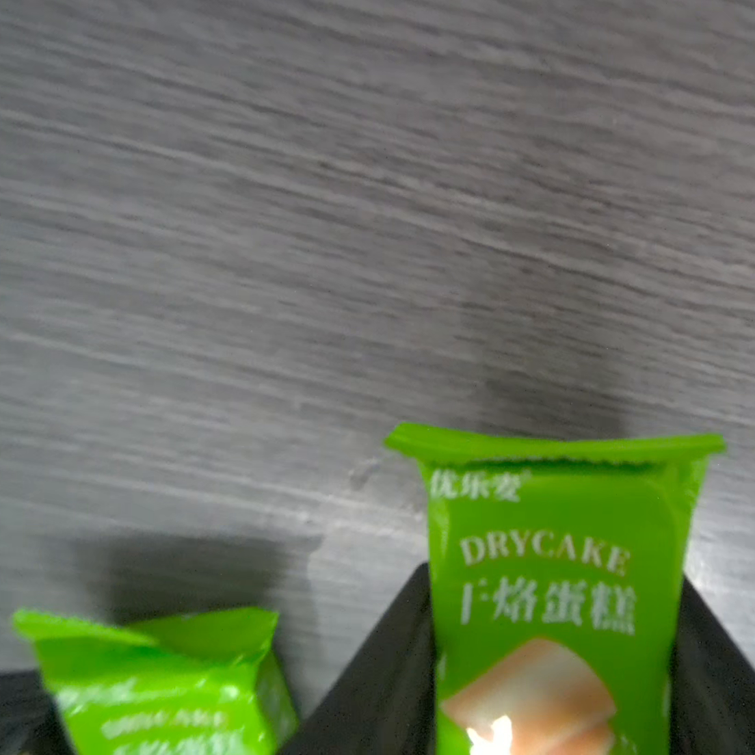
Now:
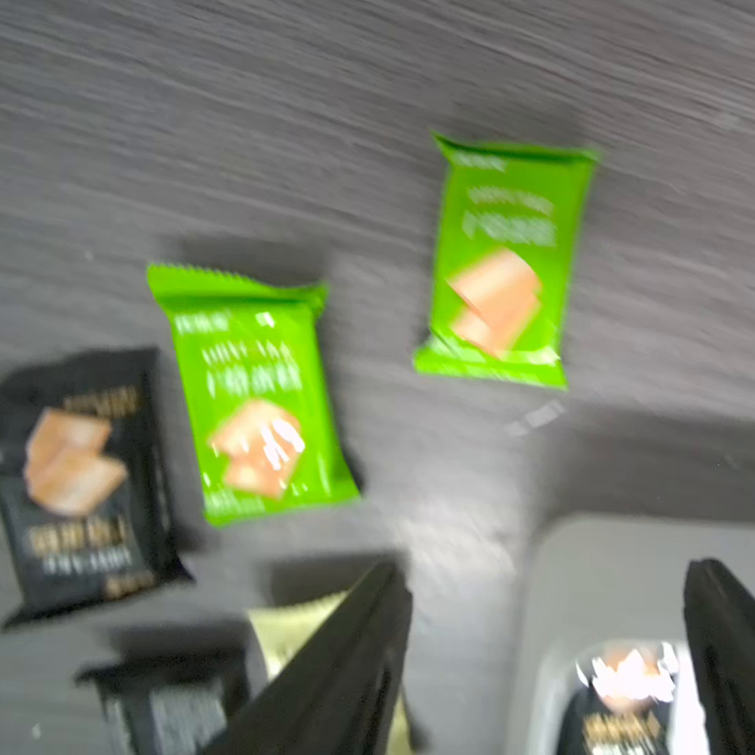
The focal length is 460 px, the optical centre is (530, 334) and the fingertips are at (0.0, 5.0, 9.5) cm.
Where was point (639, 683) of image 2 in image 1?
out of view
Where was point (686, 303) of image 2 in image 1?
out of view
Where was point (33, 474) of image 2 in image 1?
out of view
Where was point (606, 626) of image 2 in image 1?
out of view
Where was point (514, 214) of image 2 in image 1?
[554, 576]
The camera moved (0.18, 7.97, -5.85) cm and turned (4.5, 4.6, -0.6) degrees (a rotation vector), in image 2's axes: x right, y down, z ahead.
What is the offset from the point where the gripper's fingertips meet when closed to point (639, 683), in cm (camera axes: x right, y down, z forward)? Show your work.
Match in image 1: out of view, so can't triangulate
Depth ~ 16.0 cm
Right of the camera ~ 3.8 cm
Down from the camera ~ 11.4 cm
From the fingertips = (right, down, depth) - fingertips = (3.8, 11.4, 16.0) - (0.0, 5.0, 9.5) = (3.8, 6.4, 6.5) cm
Between the fingers? no
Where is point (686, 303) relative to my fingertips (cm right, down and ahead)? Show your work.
Match in image 1: out of view, so can't triangulate
Depth ~ 17.2 cm
Right of the camera = (x - centre x) * depth / focal length = (686 - 530) * 17.2 / 460 = 5.8 cm
Down from the camera = (y - centre y) * depth / focal length = (303 - 334) * 17.2 / 460 = -1.2 cm
From the fingertips = (right, down, depth) - fingertips = (5.8, -1.2, 17.2) - (0.0, 5.0, 9.5) = (5.8, -6.2, 7.7) cm
Between the fingers? no
